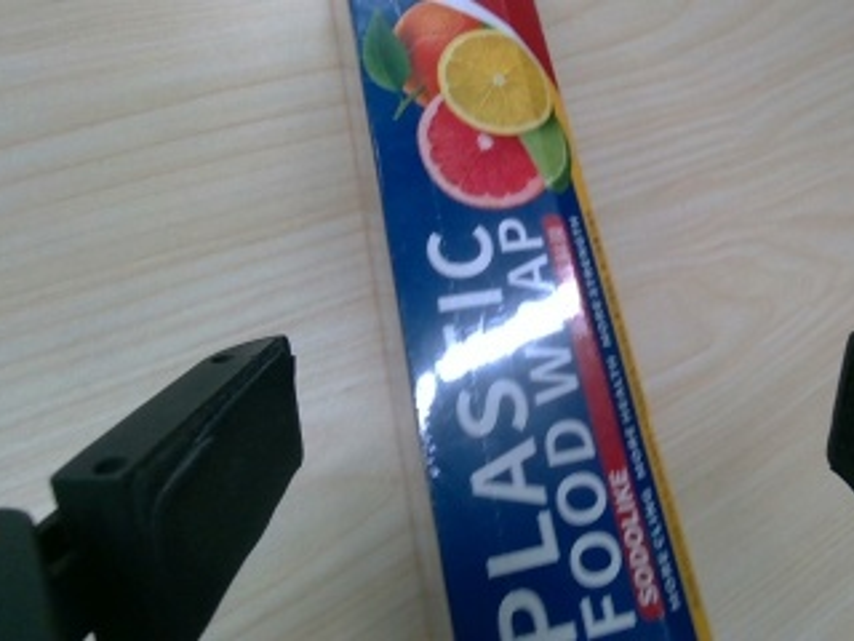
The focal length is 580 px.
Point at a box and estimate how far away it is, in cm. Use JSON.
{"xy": [564, 554], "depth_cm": 10.7}
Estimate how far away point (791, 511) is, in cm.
18.5
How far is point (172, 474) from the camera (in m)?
0.062
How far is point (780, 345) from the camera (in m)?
0.204
